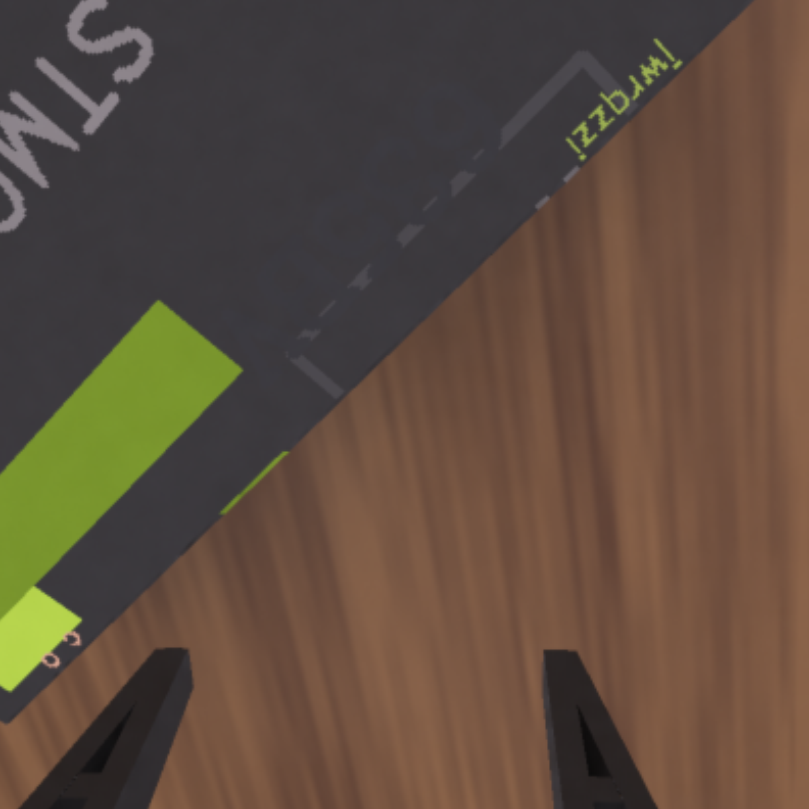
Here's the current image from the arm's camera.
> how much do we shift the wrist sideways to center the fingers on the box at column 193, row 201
2.5 cm to the left.
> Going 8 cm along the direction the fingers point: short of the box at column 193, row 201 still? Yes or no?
No.
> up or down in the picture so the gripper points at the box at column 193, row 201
Up.
